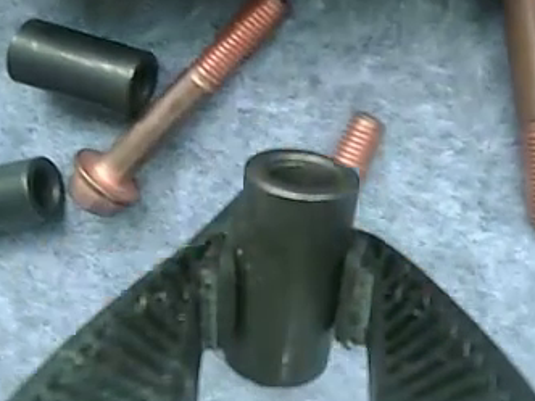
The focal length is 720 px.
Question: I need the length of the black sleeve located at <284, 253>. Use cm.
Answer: Maybe 3.8 cm.

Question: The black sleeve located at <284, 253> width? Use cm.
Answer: Best guess: 2.0 cm.

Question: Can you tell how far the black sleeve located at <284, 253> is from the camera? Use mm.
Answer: 111 mm.

